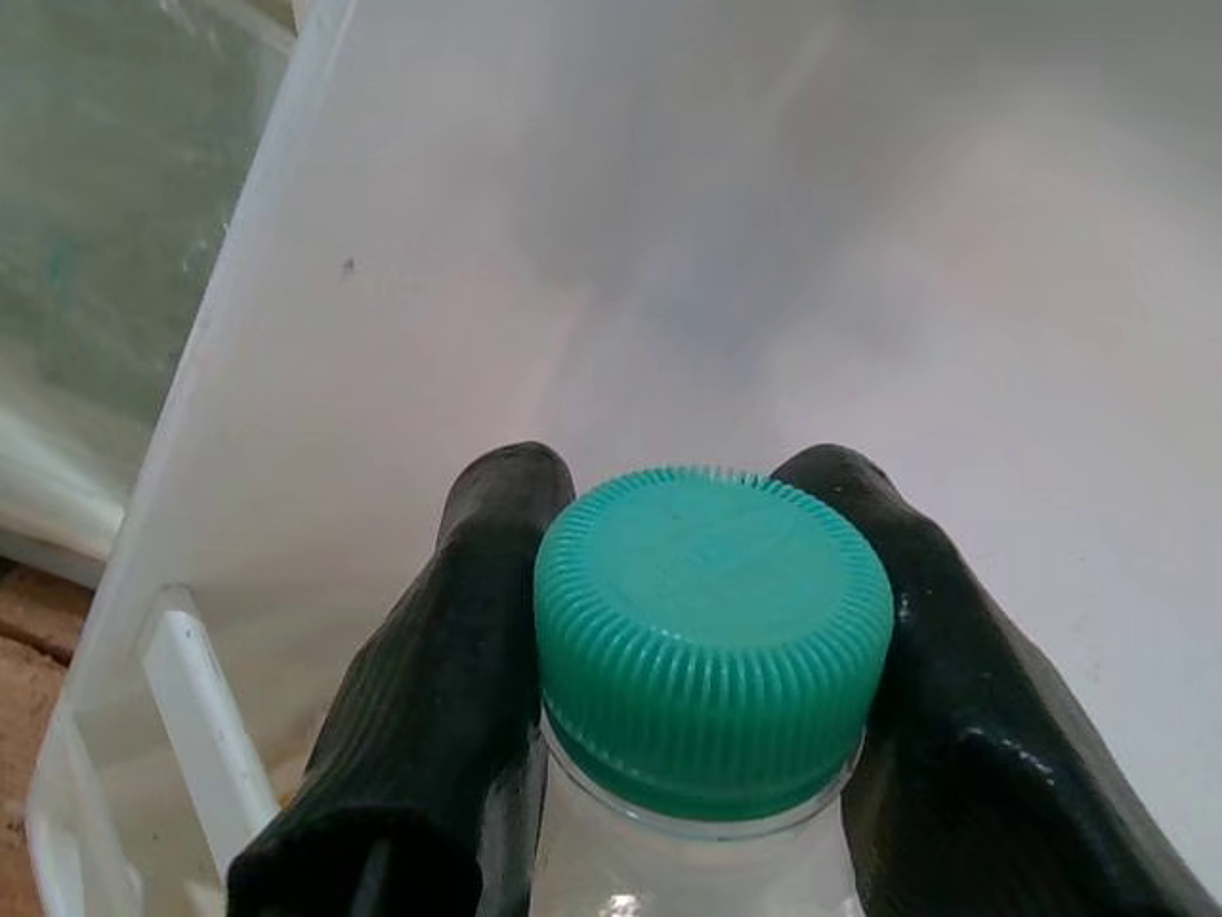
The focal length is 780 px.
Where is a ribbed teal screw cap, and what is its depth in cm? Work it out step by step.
Location: (715, 606)
Edges: (539, 636), (884, 653)
Size in pixels = √((884 - 539)² + (653 - 636)²) = 345 px
Actual size ≈ 2.8 cm
Depth = focal length · actual size / size in pixels = 780 · 2.8 / 345 = 6.3 cm
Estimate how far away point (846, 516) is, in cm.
7.9
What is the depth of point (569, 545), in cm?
6.7
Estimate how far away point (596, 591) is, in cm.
6.2
